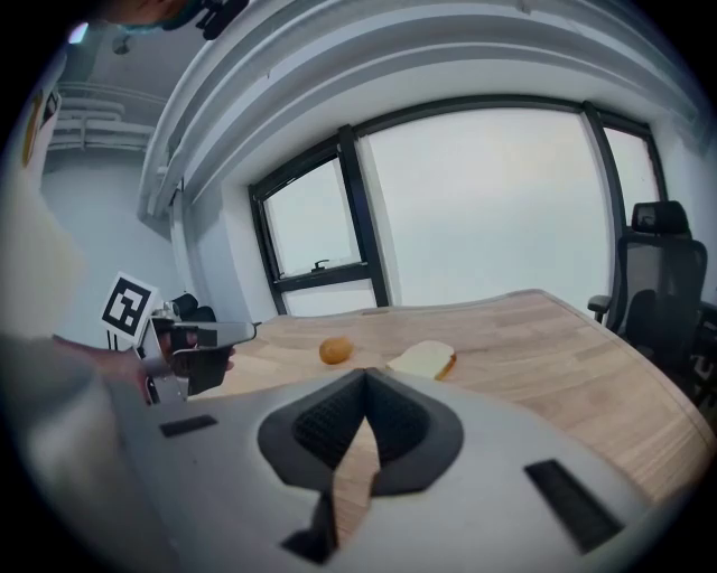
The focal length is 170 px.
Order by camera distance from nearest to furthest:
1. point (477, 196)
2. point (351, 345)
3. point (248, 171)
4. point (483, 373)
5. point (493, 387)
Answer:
1. point (493, 387)
2. point (483, 373)
3. point (351, 345)
4. point (477, 196)
5. point (248, 171)

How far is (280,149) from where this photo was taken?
86.4 centimetres

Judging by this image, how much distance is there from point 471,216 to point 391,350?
837mm

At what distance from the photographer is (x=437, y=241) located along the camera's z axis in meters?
0.894

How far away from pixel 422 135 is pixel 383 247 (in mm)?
717

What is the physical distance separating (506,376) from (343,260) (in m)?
1.041

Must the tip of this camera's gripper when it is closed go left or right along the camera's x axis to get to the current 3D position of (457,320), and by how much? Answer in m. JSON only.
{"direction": "right", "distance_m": 0.304}

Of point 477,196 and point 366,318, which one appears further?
point 477,196

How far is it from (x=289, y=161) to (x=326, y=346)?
4.210 feet

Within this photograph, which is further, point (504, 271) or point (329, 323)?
point (504, 271)

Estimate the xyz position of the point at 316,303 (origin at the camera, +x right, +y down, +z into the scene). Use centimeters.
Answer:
(-34.7, 15.5, 125.1)

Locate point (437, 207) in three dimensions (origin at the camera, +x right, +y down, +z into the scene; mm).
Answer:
(419, -423, 849)

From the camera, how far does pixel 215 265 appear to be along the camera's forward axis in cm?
115.4

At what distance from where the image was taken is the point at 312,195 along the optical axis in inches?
42.41

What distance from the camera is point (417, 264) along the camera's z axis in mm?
968

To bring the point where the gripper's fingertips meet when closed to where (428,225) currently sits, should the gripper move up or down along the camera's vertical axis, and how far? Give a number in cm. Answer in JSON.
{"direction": "up", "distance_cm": 38.2}

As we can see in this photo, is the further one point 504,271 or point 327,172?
point 327,172

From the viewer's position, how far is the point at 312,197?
108.3 centimetres

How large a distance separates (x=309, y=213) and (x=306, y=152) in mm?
429

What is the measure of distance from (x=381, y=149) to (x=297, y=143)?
1.775 ft

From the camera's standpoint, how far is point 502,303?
1.591 ft

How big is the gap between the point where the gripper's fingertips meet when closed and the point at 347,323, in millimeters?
567

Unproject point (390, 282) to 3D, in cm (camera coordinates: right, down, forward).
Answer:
(17.4, -0.6, 102.8)

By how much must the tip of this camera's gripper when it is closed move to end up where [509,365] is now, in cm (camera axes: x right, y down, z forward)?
(29.5, 10.8, 14.3)

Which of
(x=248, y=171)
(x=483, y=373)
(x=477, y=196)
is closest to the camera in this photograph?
(x=483, y=373)

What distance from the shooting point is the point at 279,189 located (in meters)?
1.124

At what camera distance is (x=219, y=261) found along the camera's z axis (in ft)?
3.663
